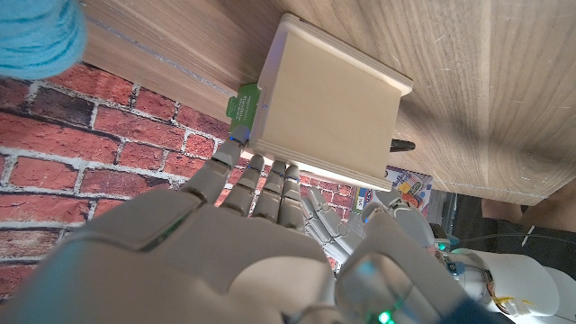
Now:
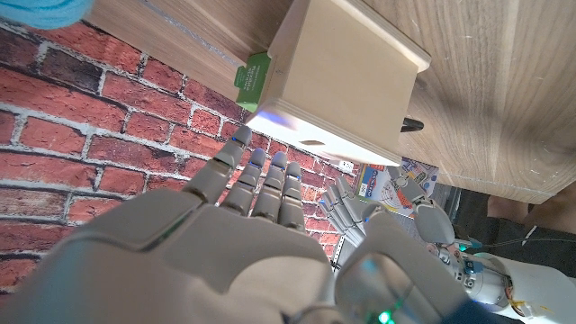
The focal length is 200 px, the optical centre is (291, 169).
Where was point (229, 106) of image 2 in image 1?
[223, 128]
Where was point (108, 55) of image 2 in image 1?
[100, 89]
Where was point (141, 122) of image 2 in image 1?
[135, 152]
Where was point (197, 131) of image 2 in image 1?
[191, 156]
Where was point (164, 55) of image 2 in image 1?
[155, 86]
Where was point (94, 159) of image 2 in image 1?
[87, 193]
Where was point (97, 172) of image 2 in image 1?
[90, 205]
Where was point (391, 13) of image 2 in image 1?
[373, 51]
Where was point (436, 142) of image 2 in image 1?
[427, 155]
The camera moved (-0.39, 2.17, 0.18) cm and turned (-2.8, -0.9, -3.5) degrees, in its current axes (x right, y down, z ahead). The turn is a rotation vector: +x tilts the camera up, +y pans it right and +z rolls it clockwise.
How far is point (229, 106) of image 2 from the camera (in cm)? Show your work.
In image 1: (223, 128)
Lens distortion: small
Corrected for the turn = (223, 128) rotated by (2.8, 0.9, 3.5) degrees = (229, 114)
Disparity in y = 114 − 106 = 8 px, too small to triangulate
Estimated depth ≈ 65.9 cm
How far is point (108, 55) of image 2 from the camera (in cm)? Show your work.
In image 1: (100, 89)
Lens distortion: small, but non-square pixels can throw off triangulation
Estimated depth ≈ 44.9 cm
